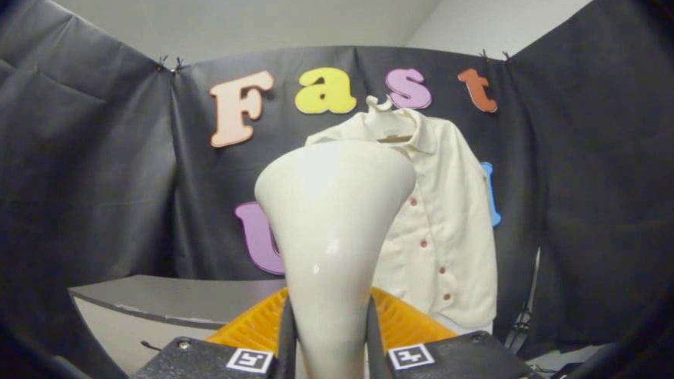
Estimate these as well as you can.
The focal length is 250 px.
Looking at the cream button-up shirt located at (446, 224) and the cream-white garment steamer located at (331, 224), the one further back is the cream button-up shirt.
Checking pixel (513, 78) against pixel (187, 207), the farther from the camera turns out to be pixel (513, 78).
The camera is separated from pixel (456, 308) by 0.404 meters.
